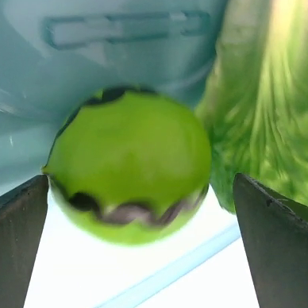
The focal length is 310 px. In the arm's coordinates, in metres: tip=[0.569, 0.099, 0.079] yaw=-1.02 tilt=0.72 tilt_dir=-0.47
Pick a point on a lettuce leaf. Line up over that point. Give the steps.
Lettuce leaf: at (301, 86)
Where the gripper would land: (140, 175)
Offset right in the image ≈ 0.083 m
Offset up in the image ≈ 0.035 m
Image right, in the arm's axes = (cos(yaw), sin(yaw)) = (cos(-1.02), sin(-1.02)) = (0.523, -0.852)
Image up, in the arm's axes = (-sin(yaw), cos(yaw)) = (0.852, 0.523)
Move = offset right × image right + offset up × image up = 0.083 × (0.523, -0.852) + 0.035 × (0.852, 0.523) = (0.073, -0.052) m
Goal = tip + move = (0.569, 0.099) + (0.073, -0.052) = (0.642, 0.047) m
Distance to move = √(0.073² + (-0.052)²) = 0.090 m
Lined up to begin with (within 0.02 m)? 0.090 ≥ 0.02, so no
